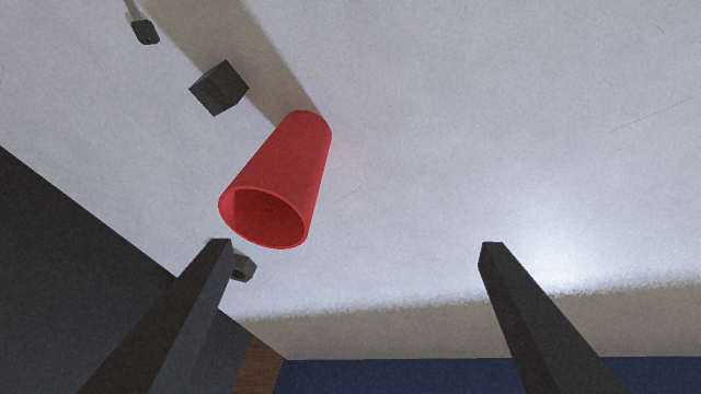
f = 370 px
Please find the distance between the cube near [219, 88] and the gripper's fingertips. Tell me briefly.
I estimate 221 mm.
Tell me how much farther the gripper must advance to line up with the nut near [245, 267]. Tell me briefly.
288 mm along the approach axis.
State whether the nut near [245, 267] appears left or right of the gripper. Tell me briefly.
Left, as far as I can tell.
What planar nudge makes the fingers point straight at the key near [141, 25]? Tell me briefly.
Shift it 174 mm left and 49 mm up.
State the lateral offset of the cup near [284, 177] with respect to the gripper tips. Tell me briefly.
Something like 50 mm left.
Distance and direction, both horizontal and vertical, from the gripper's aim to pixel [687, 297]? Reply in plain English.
Needs 350 mm right and 208 mm down to point at pixel [687, 297].
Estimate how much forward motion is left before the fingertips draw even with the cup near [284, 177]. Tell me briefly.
125 mm in the pointing direction.
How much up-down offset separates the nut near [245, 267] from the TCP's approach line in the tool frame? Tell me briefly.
Should be 264 mm down.
